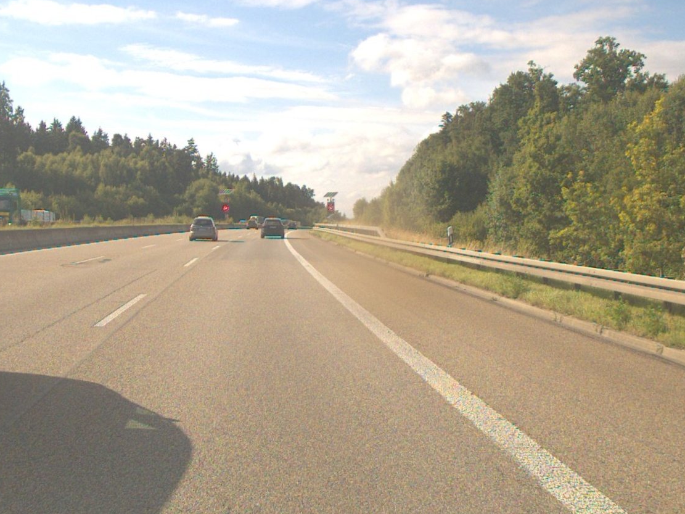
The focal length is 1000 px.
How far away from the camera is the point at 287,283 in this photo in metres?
23.3

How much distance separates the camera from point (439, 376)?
9900 mm

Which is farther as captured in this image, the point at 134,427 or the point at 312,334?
the point at 312,334

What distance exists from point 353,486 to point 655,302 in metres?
11.0

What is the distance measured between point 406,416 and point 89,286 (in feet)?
47.3

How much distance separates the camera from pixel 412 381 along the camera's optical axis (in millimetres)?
9502

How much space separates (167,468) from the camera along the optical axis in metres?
6.09

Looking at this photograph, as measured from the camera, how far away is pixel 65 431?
22.7 ft

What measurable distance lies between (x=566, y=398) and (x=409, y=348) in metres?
3.27

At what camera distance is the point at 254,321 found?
48.0ft

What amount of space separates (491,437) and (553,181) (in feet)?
114

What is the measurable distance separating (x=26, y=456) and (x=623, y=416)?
4558mm

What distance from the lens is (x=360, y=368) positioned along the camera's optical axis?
10326 millimetres

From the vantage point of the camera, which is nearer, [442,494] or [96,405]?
[442,494]

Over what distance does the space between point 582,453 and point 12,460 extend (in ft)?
12.1

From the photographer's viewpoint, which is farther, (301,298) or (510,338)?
(301,298)

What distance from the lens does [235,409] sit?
8.01 m

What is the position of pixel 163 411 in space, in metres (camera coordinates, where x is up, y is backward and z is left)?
(-1.15, -7.76, 1.40)

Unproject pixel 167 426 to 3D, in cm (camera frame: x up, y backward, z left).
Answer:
(-118, -724, 128)

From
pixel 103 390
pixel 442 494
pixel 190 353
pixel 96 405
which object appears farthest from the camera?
pixel 190 353

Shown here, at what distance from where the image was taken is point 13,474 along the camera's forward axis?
5.76m

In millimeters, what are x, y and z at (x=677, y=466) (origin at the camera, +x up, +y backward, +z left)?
(-1248, -6463, -2092)

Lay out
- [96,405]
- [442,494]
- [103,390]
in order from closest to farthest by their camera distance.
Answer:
[442,494]
[96,405]
[103,390]
